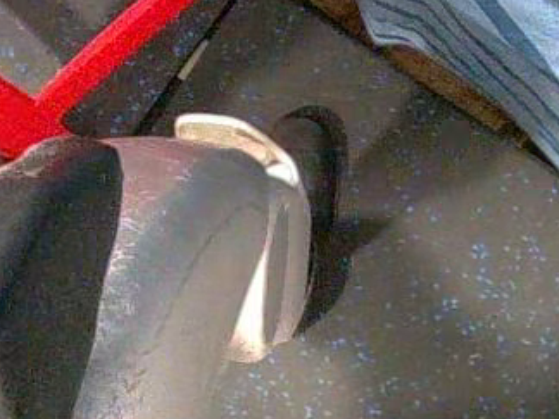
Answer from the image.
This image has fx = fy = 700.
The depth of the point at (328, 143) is 602mm.
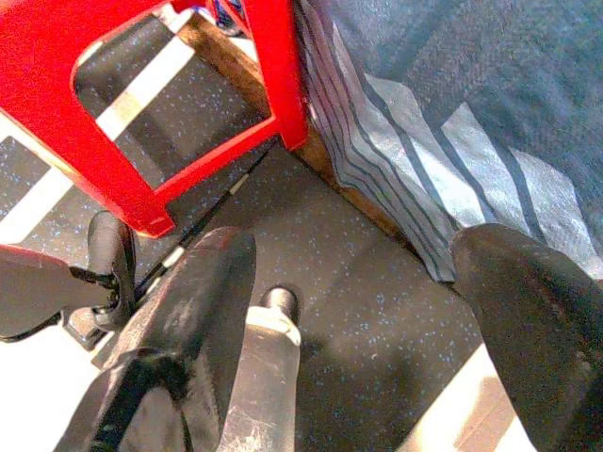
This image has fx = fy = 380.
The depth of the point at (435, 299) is 625mm.
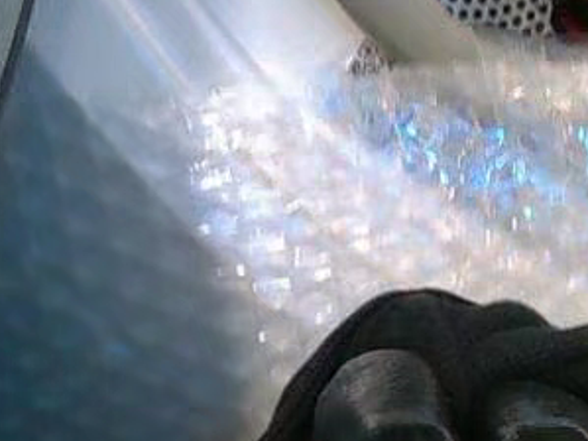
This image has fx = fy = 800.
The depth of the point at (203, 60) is 186mm.
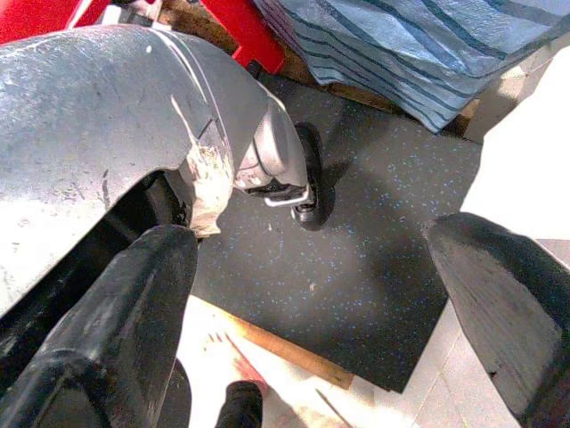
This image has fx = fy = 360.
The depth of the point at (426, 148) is 611mm.
